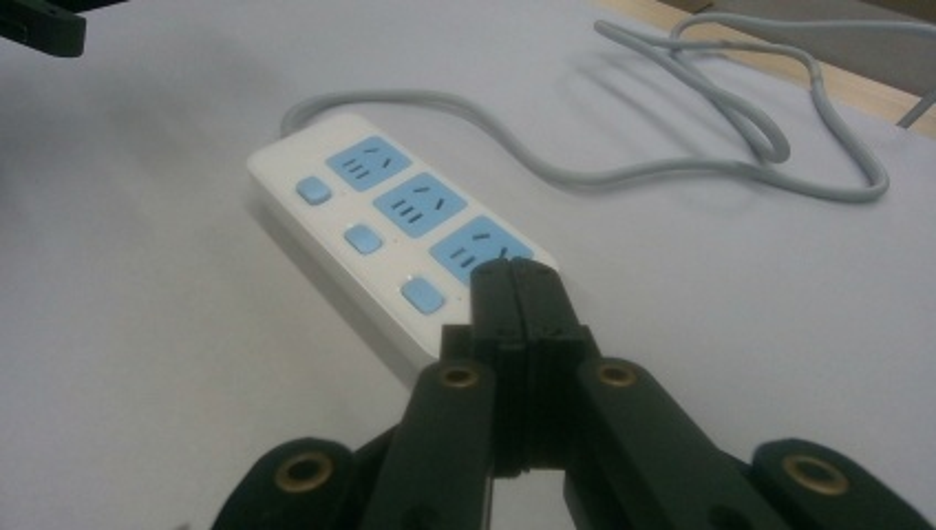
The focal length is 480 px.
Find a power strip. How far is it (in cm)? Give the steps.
Pixel: (398, 232)
Endpoints: (334, 276), (442, 175)
Size in pixels = √((442 − 334)² + (276 − 175)²) = 148 px
Actual size ≈ 7.3 cm
Depth = focal length × actual size ÷ size in pixels = 480 × 7.3 ÷ 148 = 23.7 cm
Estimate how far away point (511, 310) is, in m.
0.091
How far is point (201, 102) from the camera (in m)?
0.336
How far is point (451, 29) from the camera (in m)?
0.406
